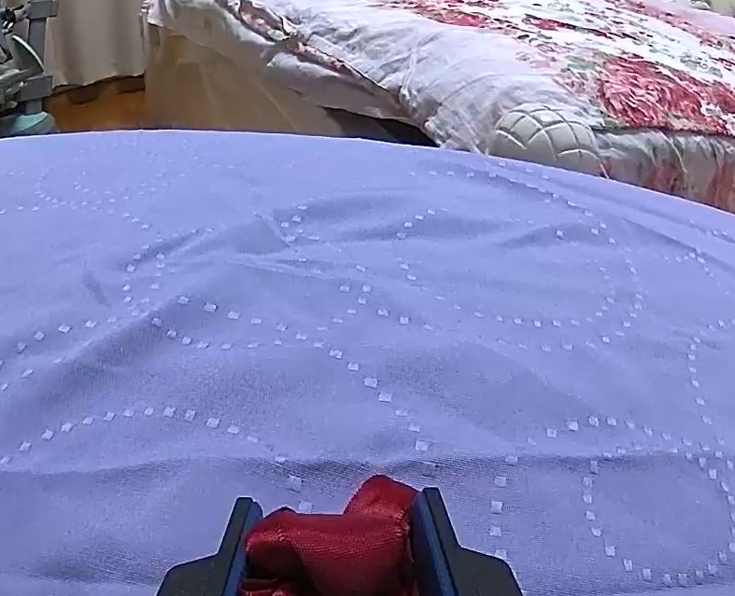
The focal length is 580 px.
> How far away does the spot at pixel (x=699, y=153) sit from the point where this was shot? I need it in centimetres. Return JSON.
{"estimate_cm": 57.6}
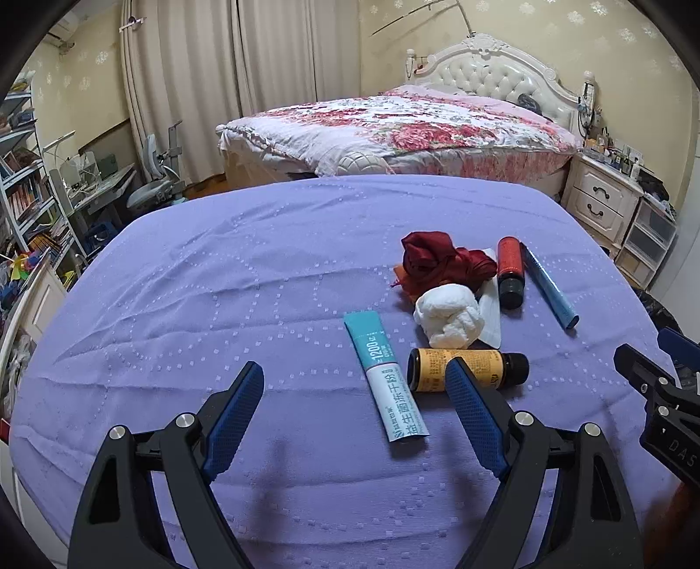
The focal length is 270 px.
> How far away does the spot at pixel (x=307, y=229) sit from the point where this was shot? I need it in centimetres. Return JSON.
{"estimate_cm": 27.3}
